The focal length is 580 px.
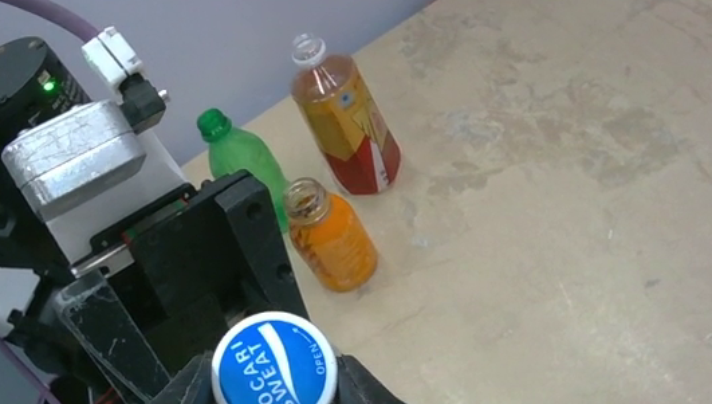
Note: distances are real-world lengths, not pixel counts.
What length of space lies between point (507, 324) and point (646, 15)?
377mm

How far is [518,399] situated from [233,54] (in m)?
0.535

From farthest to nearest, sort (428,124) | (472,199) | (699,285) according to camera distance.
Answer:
(428,124) → (472,199) → (699,285)

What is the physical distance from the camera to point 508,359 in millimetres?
466

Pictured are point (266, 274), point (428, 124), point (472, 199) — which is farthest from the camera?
point (428, 124)

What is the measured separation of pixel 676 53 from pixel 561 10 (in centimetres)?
14.4

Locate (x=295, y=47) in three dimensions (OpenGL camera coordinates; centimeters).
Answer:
(-5.5, 13.7, -52.0)

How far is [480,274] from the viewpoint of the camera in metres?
0.522

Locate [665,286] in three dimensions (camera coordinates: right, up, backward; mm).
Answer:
(230, -64, -462)

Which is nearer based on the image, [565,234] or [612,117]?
[565,234]

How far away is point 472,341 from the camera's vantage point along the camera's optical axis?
485mm

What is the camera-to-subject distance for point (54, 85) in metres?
0.252

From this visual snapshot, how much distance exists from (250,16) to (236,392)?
0.677 meters

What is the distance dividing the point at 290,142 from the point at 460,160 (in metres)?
0.224

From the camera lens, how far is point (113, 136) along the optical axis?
0.626 feet

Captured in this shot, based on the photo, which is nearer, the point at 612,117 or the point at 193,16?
the point at 612,117

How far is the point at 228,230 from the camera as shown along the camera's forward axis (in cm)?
24.5

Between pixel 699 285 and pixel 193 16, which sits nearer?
pixel 699 285

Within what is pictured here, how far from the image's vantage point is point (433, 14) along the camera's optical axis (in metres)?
0.785

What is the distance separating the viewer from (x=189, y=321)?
26.4 centimetres

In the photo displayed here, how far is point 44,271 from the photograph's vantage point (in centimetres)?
33.4

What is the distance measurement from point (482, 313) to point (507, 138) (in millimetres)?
196

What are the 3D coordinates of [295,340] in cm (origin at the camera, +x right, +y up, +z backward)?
(-1.4, -3.1, -12.9)
